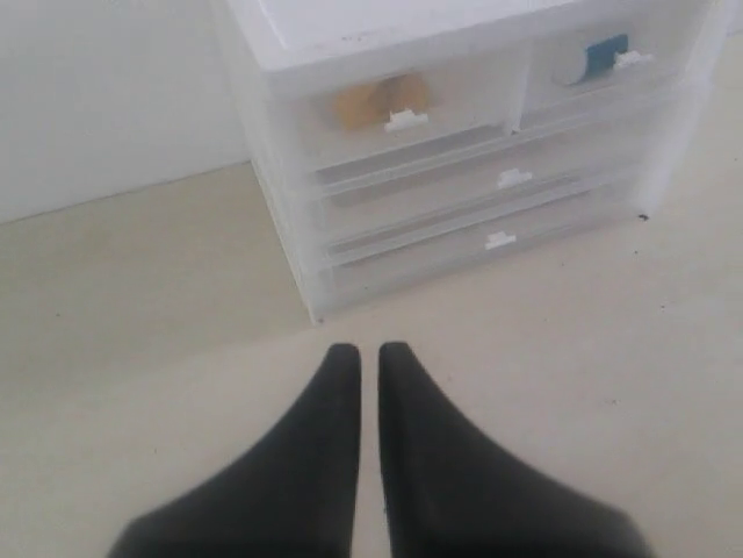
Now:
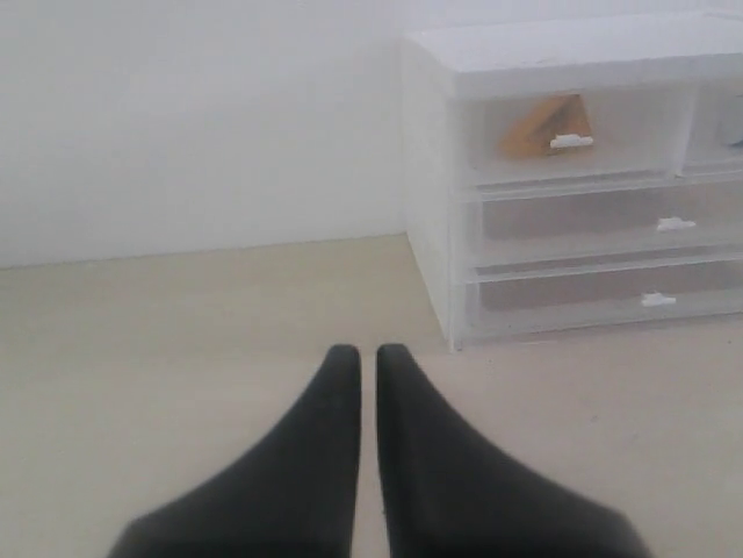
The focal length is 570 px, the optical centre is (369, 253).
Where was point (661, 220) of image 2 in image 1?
[501, 174]
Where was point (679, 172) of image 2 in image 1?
[517, 128]
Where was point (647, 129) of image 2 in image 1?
[483, 94]
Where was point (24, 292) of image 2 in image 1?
out of view
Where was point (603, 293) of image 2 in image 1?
[451, 241]
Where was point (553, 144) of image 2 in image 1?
[388, 128]
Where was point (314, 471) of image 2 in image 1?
on the gripper
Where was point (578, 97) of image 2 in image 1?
[410, 74]
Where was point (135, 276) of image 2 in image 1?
out of view
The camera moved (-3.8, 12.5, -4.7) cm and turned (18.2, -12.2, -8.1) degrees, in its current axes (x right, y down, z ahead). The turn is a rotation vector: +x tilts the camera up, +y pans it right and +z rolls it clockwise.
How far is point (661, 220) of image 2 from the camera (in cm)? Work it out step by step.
Same point in image 1: (501, 174)
Lens distortion: small
With the camera's turn undone = (501, 174) rotated by (-18.2, 12.2, 8.1) degrees = (638, 388)
Disparity in y = 388 - 220 = 168 px
Pixels from centre = 388 - 253 = 135 px
Depth = (focal length * move down - pixels from centre * move ahead) / disparity = (570 * 12.5 - 135 * (-4.7)) / 168 = (7125 - (-634.5)) / 168 = 7759.5 / 168 = 46.2 cm
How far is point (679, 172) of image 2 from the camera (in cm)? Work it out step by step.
Same point in image 1: (517, 128)
Lens distortion: small
With the camera's turn undone = (517, 128) rotated by (-18.2, 12.2, 8.1) degrees = (658, 341)
Disparity in y = 341 - 172 = 169 px
Pixels from centre = 341 - 253 = 88 px
Depth = (focal length * move down - pixels from centre * move ahead) / disparity = (570 * 12.5 - 88 * (-4.7)) / 169 = (7125 - (-413.6)) / 169 = 7538.6 / 169 = 44.6 cm
